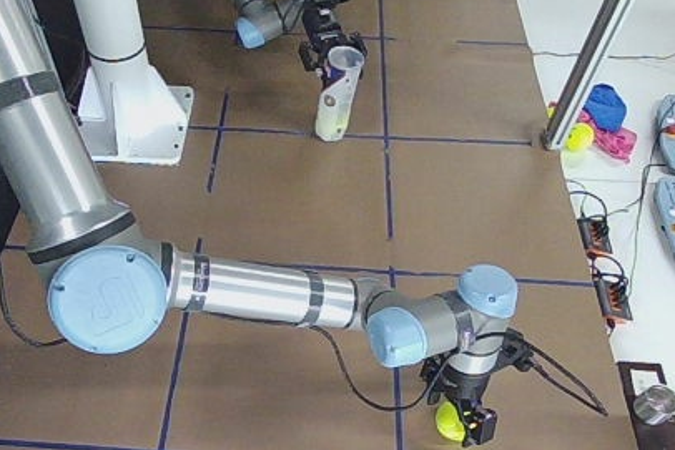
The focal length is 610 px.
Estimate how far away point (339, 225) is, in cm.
130.7
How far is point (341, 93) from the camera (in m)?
1.33
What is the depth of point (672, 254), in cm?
138.1
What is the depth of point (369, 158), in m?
1.43
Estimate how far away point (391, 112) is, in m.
1.52
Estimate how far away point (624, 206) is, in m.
1.48
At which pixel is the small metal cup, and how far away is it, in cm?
(655, 404), 108.8 cm
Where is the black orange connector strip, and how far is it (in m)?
(612, 293), 1.288 m
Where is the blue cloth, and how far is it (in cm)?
(606, 107), 167.1 cm
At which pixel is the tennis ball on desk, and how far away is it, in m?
(581, 138), 1.550 m
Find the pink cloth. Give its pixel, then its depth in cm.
(620, 143), 158.1 cm
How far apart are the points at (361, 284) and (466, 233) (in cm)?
51.1
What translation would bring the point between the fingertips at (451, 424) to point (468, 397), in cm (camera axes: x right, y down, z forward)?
-0.6, -6.4, -10.6
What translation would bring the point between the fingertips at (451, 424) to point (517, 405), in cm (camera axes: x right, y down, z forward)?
13.4, -1.8, 6.0
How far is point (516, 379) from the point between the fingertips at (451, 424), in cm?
17.9
